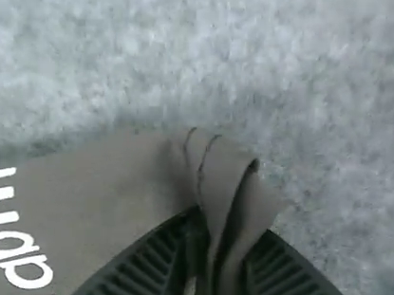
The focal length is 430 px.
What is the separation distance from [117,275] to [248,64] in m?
0.08

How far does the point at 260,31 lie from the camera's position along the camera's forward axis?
0.14m

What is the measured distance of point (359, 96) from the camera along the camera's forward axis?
139 mm

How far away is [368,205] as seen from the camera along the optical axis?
0.14 metres

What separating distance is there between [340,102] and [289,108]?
1.7cm

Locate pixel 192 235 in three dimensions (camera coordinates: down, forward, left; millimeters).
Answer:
(24, 119, 1)

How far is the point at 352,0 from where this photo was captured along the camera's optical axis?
0.14m

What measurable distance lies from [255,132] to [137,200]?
4.4 cm

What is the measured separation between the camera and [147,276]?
100 millimetres

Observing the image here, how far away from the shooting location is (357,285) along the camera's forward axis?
0.14 meters

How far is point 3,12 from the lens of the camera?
0.460ft

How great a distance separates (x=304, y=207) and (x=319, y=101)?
1.41 inches

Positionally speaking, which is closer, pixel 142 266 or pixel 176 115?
pixel 142 266

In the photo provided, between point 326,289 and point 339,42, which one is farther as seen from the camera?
point 339,42

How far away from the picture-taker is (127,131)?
13.7cm

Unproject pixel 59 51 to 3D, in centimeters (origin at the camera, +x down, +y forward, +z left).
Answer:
(-3.0, 14.1, 4.3)

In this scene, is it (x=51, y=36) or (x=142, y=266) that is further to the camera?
(x=51, y=36)

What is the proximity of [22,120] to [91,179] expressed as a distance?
0.03 m

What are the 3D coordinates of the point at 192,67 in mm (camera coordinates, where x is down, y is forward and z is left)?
(-26, 140, 1)

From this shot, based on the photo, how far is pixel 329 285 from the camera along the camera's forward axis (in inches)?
3.77

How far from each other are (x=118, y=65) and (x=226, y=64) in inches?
1.36
